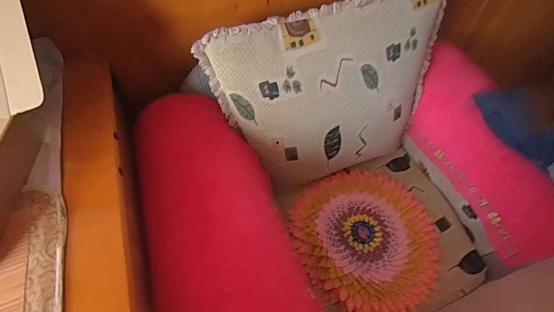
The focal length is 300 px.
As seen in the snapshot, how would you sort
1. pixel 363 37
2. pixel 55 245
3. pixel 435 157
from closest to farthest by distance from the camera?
pixel 55 245, pixel 363 37, pixel 435 157

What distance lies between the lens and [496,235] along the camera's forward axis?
76.8cm

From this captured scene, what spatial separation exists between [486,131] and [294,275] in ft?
2.132

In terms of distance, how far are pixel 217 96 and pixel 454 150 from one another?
686 millimetres

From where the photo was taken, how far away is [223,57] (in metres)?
0.694

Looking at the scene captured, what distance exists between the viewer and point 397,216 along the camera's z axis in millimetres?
893

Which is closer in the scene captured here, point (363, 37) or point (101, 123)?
point (101, 123)

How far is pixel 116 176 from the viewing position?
569 mm

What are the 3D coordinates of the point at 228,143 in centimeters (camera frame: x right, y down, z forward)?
(-11.8, -3.2, 75.8)

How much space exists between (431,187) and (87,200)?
903 millimetres

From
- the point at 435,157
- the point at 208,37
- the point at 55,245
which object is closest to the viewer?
the point at 55,245

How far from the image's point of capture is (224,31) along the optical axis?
2.189 feet

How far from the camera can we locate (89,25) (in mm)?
674

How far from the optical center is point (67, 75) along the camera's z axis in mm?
685

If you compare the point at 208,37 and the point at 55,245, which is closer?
the point at 55,245

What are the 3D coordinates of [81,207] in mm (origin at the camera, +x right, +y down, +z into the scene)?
(-329, 87, 530)

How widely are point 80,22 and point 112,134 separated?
259 millimetres

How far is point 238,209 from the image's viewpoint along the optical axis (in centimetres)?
67.4

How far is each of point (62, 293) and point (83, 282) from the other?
0.028 m

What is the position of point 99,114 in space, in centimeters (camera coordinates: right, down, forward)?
(-37.2, -8.8, 65.5)

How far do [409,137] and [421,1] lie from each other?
1.356ft

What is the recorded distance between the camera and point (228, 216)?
659 mm

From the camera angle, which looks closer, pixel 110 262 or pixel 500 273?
pixel 110 262
